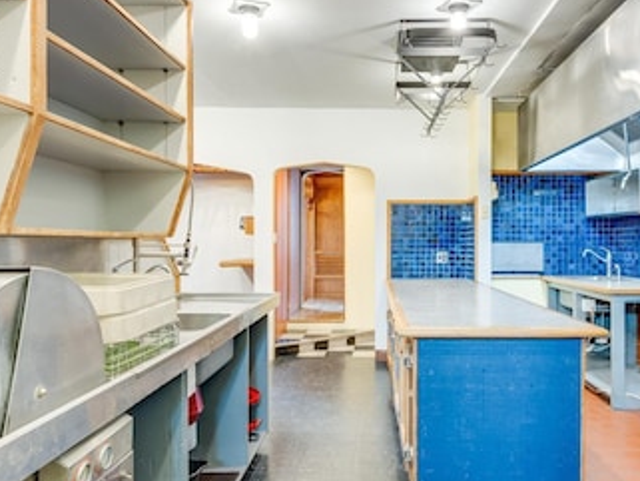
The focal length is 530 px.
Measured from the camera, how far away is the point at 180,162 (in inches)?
111

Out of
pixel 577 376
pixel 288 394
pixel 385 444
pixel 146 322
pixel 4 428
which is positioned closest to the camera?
pixel 4 428

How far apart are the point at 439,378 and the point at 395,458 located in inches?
39.4

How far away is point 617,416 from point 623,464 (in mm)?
895

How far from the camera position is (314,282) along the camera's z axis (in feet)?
30.8

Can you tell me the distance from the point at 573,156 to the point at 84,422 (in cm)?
460

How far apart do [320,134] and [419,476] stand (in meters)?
4.13

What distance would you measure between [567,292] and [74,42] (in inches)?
169

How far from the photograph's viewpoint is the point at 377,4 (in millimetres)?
3365

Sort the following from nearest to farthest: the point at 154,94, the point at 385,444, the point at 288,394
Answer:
the point at 154,94 < the point at 385,444 < the point at 288,394

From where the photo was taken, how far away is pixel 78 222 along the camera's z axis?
2678 millimetres

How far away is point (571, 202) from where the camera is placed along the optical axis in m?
5.46

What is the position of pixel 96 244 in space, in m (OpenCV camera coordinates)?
(-1.12, 0.03, 2.83)

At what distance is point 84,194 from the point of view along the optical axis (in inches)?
108

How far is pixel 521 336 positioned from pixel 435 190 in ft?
11.5

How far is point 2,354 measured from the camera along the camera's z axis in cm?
120

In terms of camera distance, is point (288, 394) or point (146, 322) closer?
point (146, 322)

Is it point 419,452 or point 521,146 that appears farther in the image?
point 521,146

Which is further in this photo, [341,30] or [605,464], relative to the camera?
[341,30]

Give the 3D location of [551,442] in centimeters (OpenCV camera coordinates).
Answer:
(110, 96, 239)

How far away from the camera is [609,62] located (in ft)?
10.2

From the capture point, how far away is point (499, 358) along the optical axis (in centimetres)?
242

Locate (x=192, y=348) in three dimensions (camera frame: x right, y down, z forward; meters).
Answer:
(-0.48, 0.42, 2.08)
